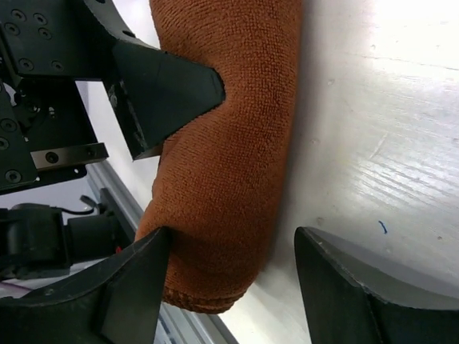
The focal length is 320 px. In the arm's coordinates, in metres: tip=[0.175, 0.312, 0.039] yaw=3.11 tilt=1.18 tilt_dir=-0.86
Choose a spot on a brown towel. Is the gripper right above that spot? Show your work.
Brown towel: at (217, 186)
Spot straight below the gripper: (231, 234)
Offset right in the image ≈ 0.009 m, after correcting for the viewing angle (in raw pixels, the point is left of the landing spot)
Offset up in the image ≈ 0.024 m
Image right, in the arm's axes = (cos(yaw), sin(yaw)) = (cos(3.11), sin(3.11)) = (-1.000, 0.032)
Image up, in the arm's axes = (-sin(yaw), cos(yaw)) = (-0.032, -1.000)
Move = offset right × image right + offset up × image up = 0.009 × (-1.000, 0.032) + 0.024 × (-0.032, -1.000) = (-0.010, -0.024) m
Target = tip + move = (0.175, 0.312) + (-0.010, -0.024) = (0.165, 0.288) m
Distance to move = √((-0.010)² + (-0.024)²) = 0.026 m
Lined up (within 0.02 m)? 0.026 ≥ 0.02, so no
